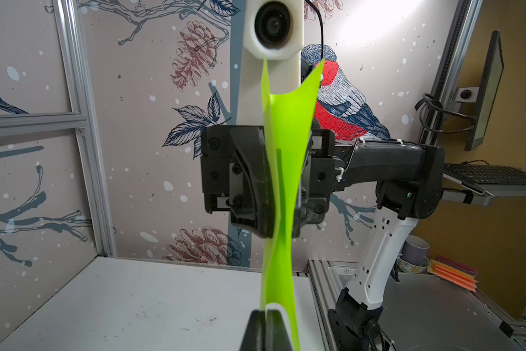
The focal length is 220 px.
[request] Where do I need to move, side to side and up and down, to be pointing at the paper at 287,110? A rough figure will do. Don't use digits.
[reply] right one centimetre / up seven centimetres
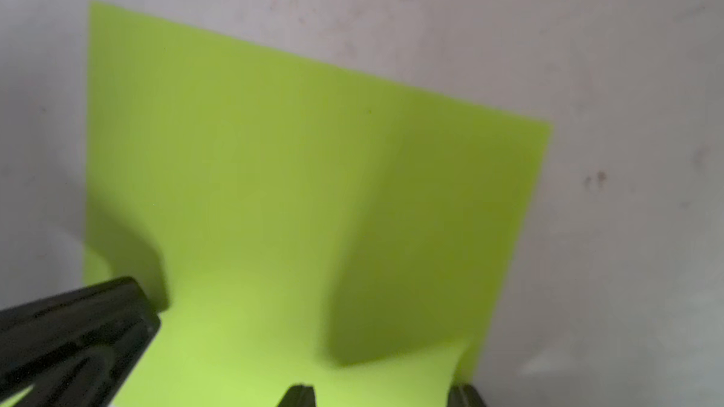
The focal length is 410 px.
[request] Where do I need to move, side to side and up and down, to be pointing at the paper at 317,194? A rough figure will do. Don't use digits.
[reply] left one centimetre / up four centimetres
